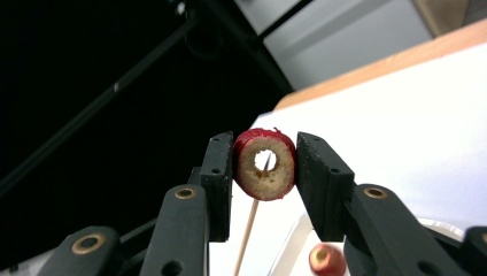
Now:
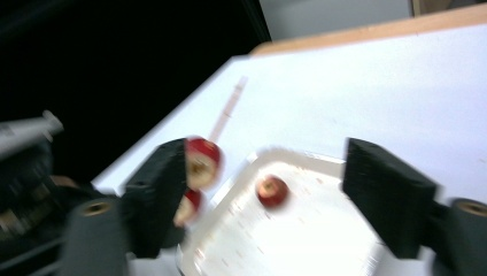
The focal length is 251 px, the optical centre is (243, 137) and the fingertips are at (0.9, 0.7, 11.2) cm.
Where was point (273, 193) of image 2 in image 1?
[330, 267]
